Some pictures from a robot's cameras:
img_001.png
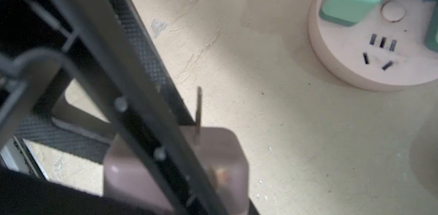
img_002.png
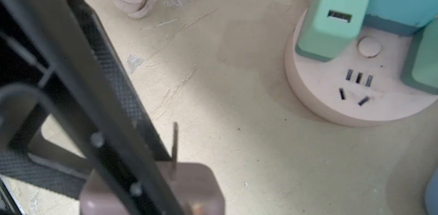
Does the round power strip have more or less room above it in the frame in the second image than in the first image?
more

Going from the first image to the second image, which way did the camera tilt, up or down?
up

